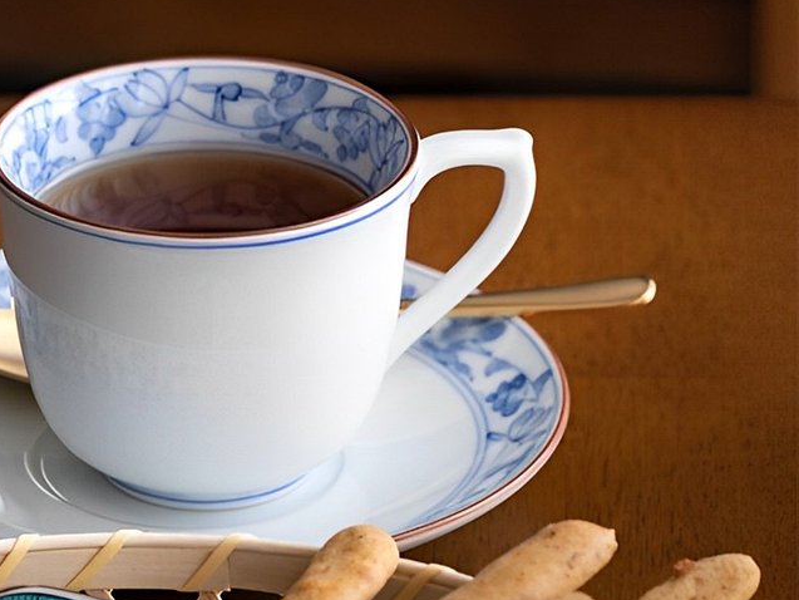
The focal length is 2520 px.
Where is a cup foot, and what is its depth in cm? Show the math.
Pixel: (208, 502)
Edge pixels: (116, 487), (309, 475)
Apparent size = sqrt((309 - 116)**2 + (487 - 475)**2) = 193 px
Actual size ~ 3.6 cm
Distance from the camera = focal length * actual size / apparent size = 2520 * 3.6 / 193 = 47.0 cm
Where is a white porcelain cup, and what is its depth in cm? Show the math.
Pixel: (240, 300)
Edge pixels: (24, 354), (531, 146)
Apparent size = sqrt((531 - 24)**2 + (354 - 146)**2) = 548 px
Actual size ~ 9.9 cm
Distance from the camera = focal length * actual size / apparent size = 2520 * 9.9 / 548 = 45.5 cm
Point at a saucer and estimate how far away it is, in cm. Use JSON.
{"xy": [40, 486], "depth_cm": 47.6}
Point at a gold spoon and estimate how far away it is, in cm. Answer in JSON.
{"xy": [5, 348], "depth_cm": 51.1}
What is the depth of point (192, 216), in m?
0.48
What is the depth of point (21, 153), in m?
0.47
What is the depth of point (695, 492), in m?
0.48
